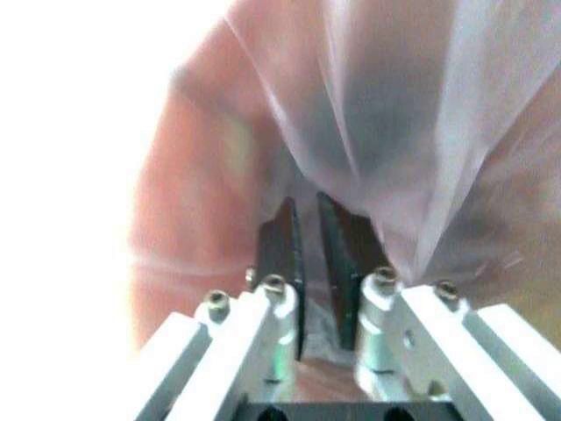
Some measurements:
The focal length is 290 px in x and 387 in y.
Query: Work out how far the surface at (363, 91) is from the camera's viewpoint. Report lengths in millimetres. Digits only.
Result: 152
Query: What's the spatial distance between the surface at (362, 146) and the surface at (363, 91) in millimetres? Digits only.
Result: 22
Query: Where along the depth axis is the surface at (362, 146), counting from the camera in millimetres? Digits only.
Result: 158
